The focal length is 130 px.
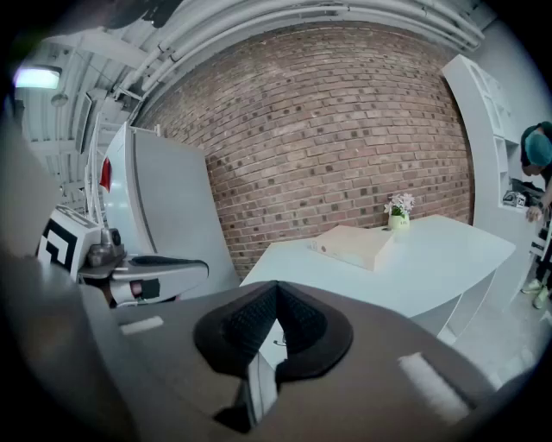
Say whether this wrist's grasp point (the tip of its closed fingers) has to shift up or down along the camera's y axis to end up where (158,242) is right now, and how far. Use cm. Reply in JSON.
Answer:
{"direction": "down", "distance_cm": 4.6}

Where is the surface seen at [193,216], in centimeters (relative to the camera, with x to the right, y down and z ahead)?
(-47.1, -1.4, 65.0)

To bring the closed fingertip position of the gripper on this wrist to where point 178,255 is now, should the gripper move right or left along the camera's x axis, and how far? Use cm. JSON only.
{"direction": "left", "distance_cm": 46.9}

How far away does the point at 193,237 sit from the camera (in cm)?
63.0

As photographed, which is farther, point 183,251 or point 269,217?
point 269,217

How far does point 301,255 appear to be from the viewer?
0.625m

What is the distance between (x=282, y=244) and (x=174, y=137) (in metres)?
1.317

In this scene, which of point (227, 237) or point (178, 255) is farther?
point (227, 237)

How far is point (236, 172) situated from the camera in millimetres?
829

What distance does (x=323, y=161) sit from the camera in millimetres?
699

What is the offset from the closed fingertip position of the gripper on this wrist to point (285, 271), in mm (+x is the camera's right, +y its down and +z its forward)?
(35, 167, 414)

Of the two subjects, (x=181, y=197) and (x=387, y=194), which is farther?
(x=387, y=194)

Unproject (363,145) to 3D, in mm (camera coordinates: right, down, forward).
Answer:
(498, -428, 622)

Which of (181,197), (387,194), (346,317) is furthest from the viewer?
(387,194)

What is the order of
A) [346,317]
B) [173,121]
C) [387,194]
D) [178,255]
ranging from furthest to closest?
[173,121]
[387,194]
[178,255]
[346,317]

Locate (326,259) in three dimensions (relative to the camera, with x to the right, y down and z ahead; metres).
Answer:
(0.208, 0.176, 0.531)

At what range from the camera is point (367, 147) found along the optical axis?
618 millimetres

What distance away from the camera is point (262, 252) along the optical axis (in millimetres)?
925

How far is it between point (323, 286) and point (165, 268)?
0.420 metres

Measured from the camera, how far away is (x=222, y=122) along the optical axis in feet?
2.508

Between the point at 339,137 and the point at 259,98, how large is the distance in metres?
0.578

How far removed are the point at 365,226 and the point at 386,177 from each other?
1.085 ft

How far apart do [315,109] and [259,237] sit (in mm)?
908

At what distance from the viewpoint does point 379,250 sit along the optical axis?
37.9 cm

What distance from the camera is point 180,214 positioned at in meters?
0.570

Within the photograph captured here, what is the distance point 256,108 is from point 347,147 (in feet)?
2.045

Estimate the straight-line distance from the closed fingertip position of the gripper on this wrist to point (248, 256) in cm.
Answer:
91.5
